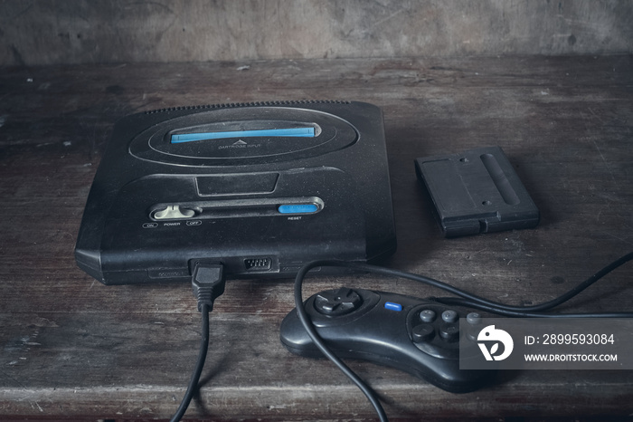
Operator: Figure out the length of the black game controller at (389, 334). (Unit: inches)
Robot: 5.3 inches
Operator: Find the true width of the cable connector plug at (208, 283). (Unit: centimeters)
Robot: 2.3 centimeters
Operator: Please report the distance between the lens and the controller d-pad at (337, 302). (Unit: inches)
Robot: 26.0 inches
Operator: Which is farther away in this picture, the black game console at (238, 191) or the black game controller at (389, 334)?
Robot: the black game console
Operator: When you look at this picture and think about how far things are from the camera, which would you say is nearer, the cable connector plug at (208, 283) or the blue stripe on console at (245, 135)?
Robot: the cable connector plug
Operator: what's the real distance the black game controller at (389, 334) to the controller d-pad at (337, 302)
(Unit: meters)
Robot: 0.043 meters
